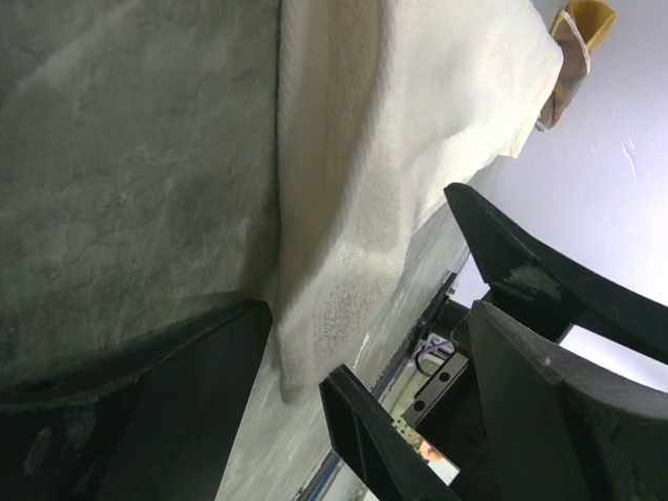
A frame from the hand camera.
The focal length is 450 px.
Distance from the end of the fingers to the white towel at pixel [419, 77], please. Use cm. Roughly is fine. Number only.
9

